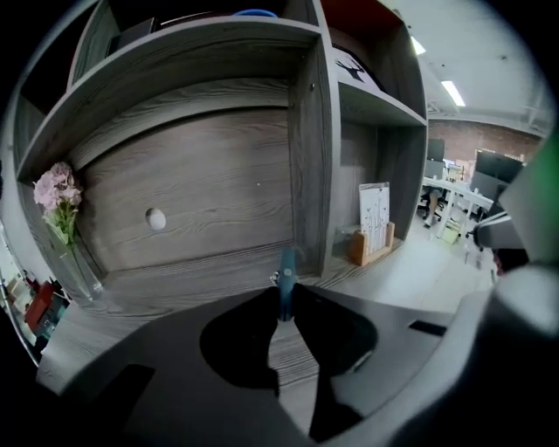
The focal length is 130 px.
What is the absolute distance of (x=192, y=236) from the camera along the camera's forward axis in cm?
25.1

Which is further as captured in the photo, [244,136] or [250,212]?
[250,212]

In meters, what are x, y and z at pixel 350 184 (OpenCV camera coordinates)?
(0.175, -0.096, 0.303)

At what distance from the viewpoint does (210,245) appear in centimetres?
27.0

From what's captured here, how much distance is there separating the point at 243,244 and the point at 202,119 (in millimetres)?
259

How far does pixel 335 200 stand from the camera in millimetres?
148

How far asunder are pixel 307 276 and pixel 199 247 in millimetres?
236

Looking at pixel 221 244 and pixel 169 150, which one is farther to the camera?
pixel 221 244

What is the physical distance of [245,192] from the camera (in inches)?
9.72

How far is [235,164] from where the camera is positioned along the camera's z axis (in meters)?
0.220

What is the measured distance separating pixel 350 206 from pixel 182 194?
1.285 feet

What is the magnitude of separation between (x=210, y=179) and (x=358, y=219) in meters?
0.391

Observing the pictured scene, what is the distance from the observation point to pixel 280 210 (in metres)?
0.282

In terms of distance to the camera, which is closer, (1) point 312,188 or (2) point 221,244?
(1) point 312,188

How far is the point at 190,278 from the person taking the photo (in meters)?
0.216

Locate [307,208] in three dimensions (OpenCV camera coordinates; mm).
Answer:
(44, -24, 212)

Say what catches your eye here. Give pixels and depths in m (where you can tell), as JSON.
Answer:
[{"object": "closed drawer", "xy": [210, 192], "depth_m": 0.229}, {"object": "card", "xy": [375, 218], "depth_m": 0.215}, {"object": "round knob", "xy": [155, 220]}]

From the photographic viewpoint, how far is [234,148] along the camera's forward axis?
0.682ft
